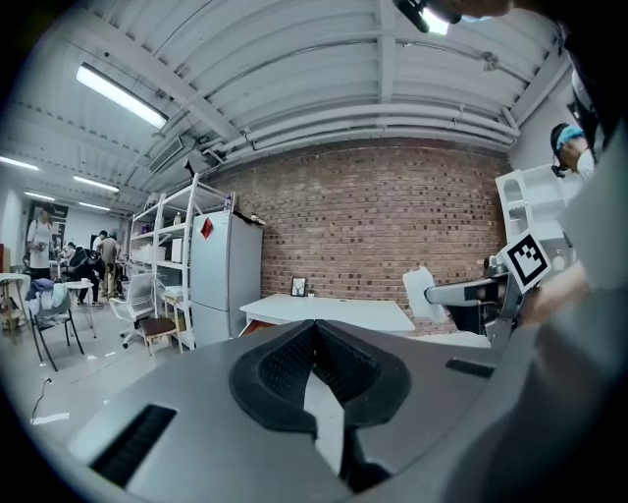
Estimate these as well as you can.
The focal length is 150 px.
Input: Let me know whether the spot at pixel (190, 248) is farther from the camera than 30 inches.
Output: yep
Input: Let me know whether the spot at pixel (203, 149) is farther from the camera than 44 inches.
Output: yep
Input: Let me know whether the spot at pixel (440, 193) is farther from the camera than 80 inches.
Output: nope
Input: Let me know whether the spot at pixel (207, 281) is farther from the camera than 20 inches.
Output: yep
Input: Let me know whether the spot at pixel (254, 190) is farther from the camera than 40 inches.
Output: yep
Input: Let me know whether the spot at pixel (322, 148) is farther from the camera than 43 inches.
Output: yep
